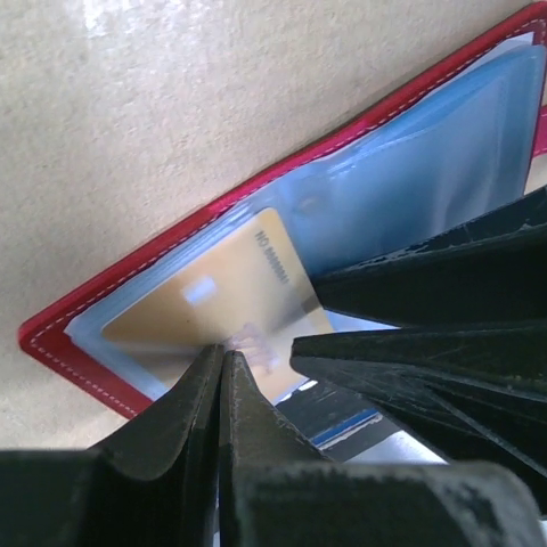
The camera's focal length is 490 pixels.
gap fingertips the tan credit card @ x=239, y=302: 19 mm
